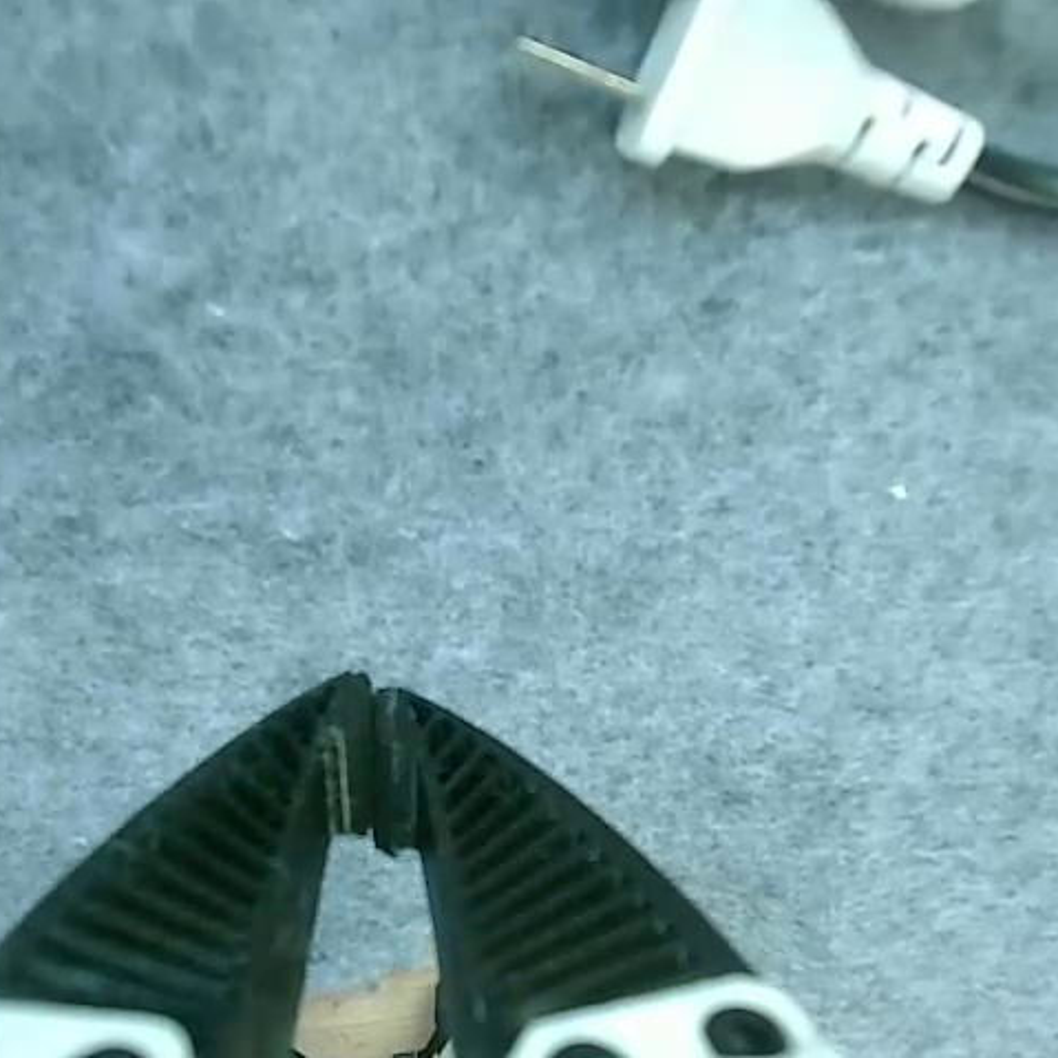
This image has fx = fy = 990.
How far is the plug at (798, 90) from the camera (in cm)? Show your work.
Actual span ≈ 4.8 cm
Edges: (534, 56), (961, 111)
Apparent span = √((961 - 534)² + (111 - 56)²) = 431 px
Distance = focal length × actual span / apparent span = 990 × 4.8 / 431 = 11.0 cm
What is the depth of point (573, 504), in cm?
13.9
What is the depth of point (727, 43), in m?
0.101
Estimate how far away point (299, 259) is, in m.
0.123
